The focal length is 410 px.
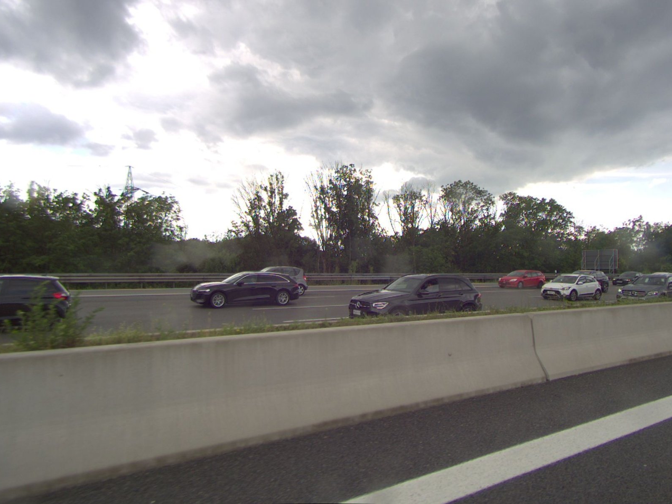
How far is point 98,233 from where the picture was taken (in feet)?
185

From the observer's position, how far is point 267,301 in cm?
1844

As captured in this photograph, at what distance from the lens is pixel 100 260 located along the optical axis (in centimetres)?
6303

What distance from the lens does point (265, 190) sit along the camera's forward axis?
68.4 meters

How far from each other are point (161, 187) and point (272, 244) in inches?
850

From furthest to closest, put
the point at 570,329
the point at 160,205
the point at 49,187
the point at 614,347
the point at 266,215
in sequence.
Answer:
1. the point at 266,215
2. the point at 160,205
3. the point at 49,187
4. the point at 614,347
5. the point at 570,329

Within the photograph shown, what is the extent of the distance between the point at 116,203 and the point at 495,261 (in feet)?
215

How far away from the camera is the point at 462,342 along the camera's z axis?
4759 millimetres

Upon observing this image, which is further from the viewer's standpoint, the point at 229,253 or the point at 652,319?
the point at 229,253

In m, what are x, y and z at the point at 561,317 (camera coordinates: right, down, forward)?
(3.14, 0.87, 5.81)

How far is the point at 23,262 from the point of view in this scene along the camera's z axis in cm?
4738

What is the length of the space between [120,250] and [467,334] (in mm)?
58661

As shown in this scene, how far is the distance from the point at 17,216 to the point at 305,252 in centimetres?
4164

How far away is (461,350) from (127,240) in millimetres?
58358

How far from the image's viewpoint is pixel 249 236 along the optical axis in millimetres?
65432

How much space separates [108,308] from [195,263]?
5639cm

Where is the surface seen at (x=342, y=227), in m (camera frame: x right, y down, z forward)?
(1.26, -4.44, 76.02)

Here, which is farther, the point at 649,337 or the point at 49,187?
the point at 49,187

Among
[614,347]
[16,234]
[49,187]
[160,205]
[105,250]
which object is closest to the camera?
[614,347]

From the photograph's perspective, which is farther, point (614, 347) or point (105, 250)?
point (105, 250)

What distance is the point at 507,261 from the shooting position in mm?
78140

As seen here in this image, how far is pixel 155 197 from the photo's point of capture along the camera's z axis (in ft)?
211

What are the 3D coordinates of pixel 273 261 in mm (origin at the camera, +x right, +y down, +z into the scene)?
(-10074, 1454, 65790)
